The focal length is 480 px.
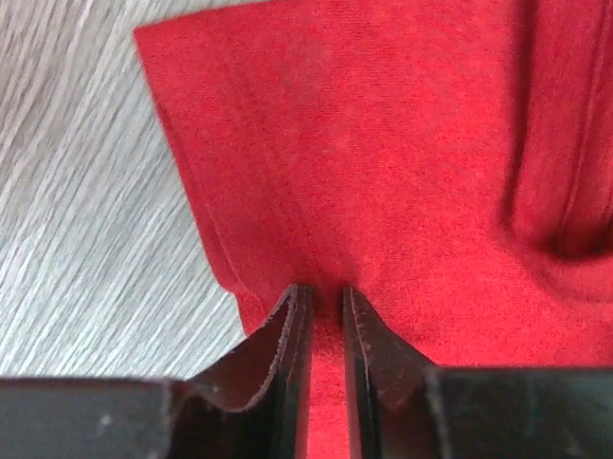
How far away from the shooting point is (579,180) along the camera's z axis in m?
0.13

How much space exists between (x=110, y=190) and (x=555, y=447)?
5.68 inches

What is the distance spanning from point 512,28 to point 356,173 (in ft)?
0.18

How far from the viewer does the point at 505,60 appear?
4.79 inches

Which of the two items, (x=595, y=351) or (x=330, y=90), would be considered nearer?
(x=330, y=90)

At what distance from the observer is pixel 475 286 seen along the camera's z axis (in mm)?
145

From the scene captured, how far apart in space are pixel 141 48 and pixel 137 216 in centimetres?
5.0

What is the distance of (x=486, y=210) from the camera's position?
13.7 centimetres

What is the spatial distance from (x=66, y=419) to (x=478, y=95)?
12.2 centimetres

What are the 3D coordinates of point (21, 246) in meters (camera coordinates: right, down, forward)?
(-0.094, 0.006, 0.163)

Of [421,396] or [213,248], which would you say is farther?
[213,248]

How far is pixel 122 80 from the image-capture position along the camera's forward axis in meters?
0.14

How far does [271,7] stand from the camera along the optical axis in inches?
4.82

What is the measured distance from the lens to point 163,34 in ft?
0.42

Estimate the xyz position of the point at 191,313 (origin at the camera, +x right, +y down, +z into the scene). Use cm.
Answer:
(-3.8, 2.8, 16.3)

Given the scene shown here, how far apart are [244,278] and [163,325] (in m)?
0.04

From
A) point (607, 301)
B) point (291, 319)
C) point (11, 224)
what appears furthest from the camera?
point (11, 224)

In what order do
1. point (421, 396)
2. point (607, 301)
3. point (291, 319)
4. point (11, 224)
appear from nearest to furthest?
1. point (421, 396)
2. point (291, 319)
3. point (607, 301)
4. point (11, 224)

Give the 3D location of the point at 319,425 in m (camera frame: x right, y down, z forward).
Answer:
(0.005, 0.069, 0.167)

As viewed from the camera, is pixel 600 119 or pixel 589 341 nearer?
pixel 600 119

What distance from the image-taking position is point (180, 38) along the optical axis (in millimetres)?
129

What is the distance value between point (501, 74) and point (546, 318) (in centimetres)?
7.7

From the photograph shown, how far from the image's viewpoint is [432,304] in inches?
5.85
